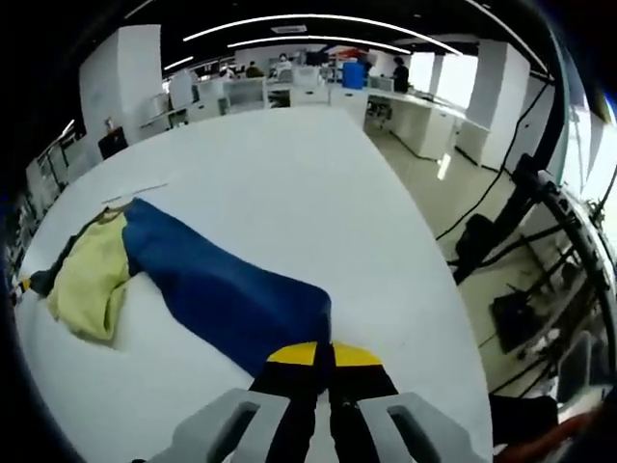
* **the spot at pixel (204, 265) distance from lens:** 0.171 metres
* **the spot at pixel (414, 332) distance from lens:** 0.149 metres
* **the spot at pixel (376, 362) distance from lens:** 0.082 metres
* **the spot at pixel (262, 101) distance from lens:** 1.608 metres
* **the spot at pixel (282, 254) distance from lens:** 0.204 metres
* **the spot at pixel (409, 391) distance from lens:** 0.118 metres
